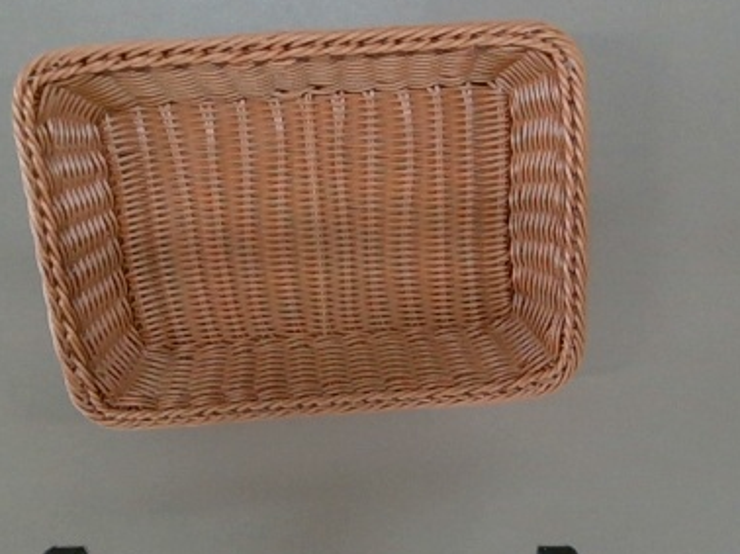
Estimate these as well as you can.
**Question:** Would you mind estimating how wide the brown basket is?
**Answer:** approximately 23.8 centimeters

**Question:** I need the length of the brown basket.
**Answer:** approximately 34.2 centimeters

